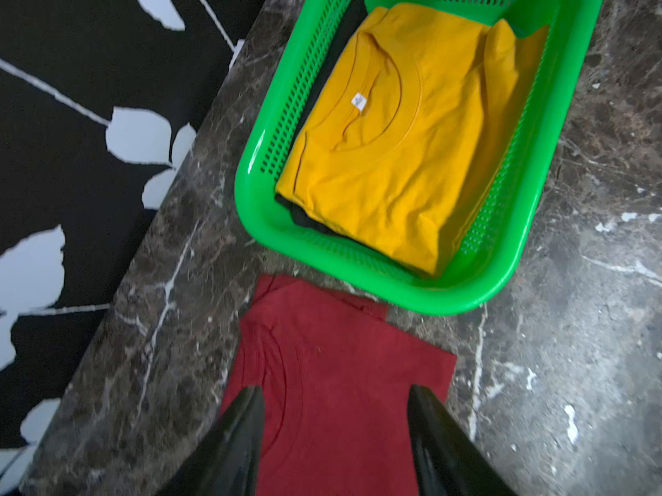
If I'm looking through this camera, how far away is the red folded t-shirt at 331,344 in m? Return JSON.
=> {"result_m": 0.323}
Looking at this photo, what's the depth of the golden yellow folded t-shirt at 395,142 in m? Return JSON.
=> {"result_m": 0.294}
How far away does point 421,428 sit from the point where this was shot in m? Return JSON.
=> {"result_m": 0.082}
